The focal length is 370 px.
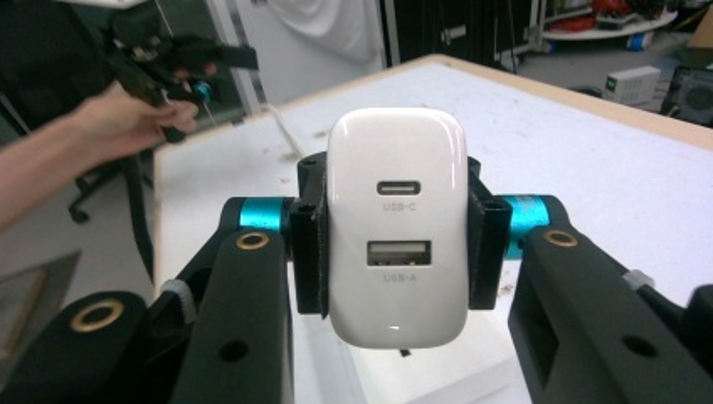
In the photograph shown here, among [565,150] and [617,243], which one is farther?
[565,150]

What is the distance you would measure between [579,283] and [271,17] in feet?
6.453

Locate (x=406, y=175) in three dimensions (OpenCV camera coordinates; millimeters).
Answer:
(12, -6, 89)

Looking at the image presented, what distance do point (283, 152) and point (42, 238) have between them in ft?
6.717

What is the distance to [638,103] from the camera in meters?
1.798

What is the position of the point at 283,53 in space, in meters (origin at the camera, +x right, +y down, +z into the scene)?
(-0.369, -0.752, 1.849)

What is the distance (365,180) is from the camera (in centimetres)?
9.0

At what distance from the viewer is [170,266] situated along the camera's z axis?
0.345 metres

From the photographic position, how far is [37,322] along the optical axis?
136.8 cm

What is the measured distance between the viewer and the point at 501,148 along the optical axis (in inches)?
15.84

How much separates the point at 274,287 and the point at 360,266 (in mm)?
31

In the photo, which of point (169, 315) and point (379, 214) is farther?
point (379, 214)

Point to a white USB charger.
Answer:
[397, 228]

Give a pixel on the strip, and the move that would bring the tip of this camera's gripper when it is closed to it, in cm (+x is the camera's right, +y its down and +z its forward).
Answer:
(438, 371), offset (3.4, 8.2, 7.7)

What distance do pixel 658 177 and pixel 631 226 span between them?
0.076m

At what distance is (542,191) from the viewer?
1.097 ft

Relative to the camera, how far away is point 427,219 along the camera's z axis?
8.9 centimetres

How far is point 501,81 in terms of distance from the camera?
562 mm
